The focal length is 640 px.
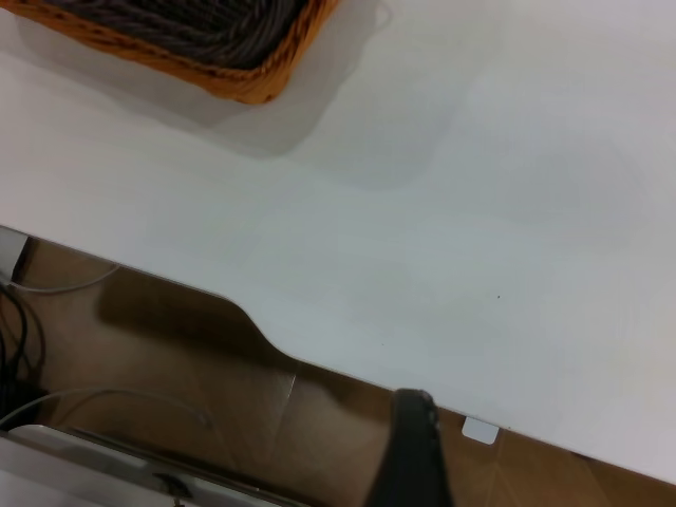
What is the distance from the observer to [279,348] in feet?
1.51

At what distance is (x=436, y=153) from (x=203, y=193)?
0.582 feet

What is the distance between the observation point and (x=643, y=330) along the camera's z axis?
0.45 metres

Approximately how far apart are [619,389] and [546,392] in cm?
4.9

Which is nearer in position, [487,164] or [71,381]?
[487,164]

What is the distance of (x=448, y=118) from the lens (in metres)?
0.48

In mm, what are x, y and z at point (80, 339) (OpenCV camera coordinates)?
(-527, 169, 1356)

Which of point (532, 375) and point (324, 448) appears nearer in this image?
point (532, 375)

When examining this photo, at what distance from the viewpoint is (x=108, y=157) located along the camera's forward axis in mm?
492

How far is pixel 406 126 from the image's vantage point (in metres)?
0.49

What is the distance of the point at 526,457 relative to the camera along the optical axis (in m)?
1.28

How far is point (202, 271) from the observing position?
0.47 metres

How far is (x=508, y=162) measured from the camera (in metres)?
0.48

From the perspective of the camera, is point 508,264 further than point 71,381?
No

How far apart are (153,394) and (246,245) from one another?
0.95m

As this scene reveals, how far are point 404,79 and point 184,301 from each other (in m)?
0.97

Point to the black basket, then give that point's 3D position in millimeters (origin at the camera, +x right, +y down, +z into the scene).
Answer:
(180, 26), at (-92, -141, 392)

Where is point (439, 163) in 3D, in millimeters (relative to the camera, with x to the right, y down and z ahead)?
(80, -72, 479)
